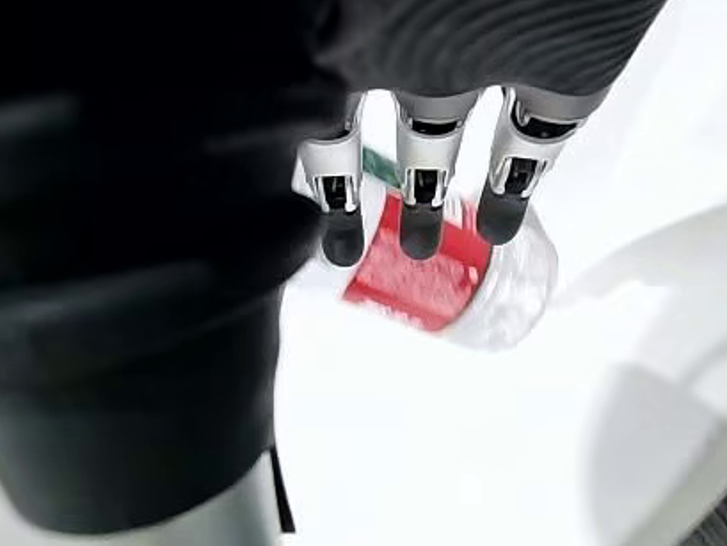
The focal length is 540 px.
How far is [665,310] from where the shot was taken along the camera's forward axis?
157mm

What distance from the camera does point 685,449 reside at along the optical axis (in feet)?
0.456

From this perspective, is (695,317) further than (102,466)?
Yes

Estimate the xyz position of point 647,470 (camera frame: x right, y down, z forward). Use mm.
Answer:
(81, 56, 146)

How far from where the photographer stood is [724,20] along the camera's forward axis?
171mm

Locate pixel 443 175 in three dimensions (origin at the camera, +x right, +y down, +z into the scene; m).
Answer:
(0.020, -0.024, 0.134)

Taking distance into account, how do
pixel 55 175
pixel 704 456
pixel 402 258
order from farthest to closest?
pixel 402 258
pixel 704 456
pixel 55 175

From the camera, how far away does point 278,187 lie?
59mm

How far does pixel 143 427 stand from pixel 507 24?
2.38 inches

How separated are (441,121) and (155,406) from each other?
0.255 ft

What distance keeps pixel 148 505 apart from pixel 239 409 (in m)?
0.014

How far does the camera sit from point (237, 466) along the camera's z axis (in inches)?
2.53

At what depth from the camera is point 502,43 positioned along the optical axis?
0.067 metres

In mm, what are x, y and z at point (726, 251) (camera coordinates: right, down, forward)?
(102, -6, 147)

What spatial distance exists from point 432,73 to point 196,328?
44 millimetres

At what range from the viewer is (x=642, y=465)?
0.148m

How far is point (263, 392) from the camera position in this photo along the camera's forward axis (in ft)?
0.214

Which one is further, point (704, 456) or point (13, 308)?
point (704, 456)

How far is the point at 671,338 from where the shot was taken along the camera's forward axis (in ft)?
0.501

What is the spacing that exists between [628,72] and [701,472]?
142 millimetres

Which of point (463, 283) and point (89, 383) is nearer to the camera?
point (89, 383)

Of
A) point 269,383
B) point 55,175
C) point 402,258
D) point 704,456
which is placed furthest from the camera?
point 402,258
